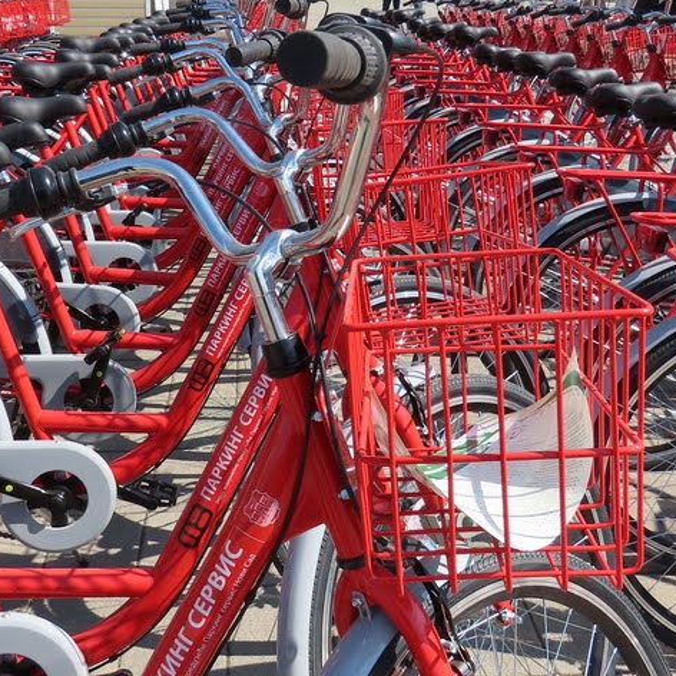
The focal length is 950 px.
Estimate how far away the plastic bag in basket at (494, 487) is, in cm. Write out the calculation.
Opposite edges: (412, 473), (578, 360)
Real size ~ 26.0 cm
Size in the image = sqrt((578 - 412)**2 + (473 - 360)**2) = 201 px
Depth = focal length * real size / size in the image = 950 * 26.0 / 201 = 122.9 cm
